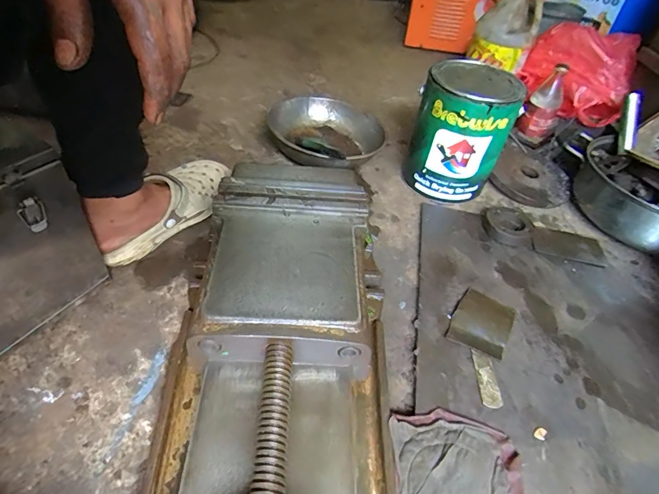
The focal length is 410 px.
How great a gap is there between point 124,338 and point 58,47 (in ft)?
1.290

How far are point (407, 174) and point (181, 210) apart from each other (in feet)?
1.469

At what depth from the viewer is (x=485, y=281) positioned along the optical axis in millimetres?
642

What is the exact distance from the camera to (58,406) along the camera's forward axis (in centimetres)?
45.0

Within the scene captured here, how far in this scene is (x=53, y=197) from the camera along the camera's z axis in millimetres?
442

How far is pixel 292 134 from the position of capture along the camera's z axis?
826mm

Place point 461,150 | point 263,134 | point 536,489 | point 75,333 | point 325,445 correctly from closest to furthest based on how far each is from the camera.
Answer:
point 325,445 → point 536,489 → point 75,333 → point 461,150 → point 263,134

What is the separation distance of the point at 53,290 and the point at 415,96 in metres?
0.975

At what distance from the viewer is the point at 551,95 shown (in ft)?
3.129

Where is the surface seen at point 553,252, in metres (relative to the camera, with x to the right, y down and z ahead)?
(0.383, 0.009, 0.710)

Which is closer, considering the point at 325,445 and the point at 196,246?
the point at 325,445

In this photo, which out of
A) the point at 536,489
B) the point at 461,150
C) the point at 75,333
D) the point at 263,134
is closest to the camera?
the point at 536,489

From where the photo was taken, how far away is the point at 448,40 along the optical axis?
4.595ft

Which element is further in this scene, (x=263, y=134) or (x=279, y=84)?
(x=279, y=84)

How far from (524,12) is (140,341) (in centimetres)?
120.6

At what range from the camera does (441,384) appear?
1.648 ft

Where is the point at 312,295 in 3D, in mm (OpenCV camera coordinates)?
(-18, 51, 426)

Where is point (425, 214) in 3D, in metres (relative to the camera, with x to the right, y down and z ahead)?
(0.176, -0.059, 0.753)

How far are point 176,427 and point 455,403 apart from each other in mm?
315

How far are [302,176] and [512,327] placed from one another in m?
0.370

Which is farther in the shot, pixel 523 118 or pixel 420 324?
pixel 523 118

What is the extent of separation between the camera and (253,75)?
1.178m

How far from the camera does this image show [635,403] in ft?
1.727
